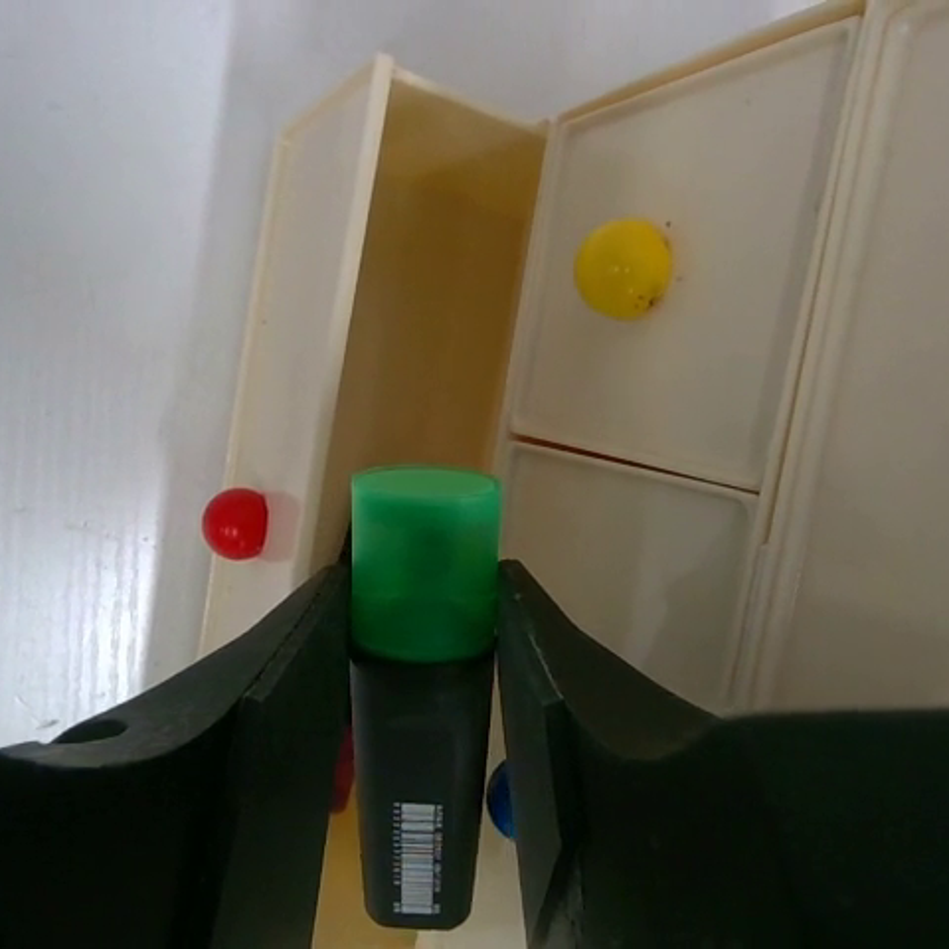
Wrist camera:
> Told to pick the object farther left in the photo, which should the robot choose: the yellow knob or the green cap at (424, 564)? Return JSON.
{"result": "the green cap"}
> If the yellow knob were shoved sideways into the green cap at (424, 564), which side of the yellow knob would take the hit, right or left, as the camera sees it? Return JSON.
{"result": "left"}
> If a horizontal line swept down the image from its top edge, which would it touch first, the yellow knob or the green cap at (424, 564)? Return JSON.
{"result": "the yellow knob"}
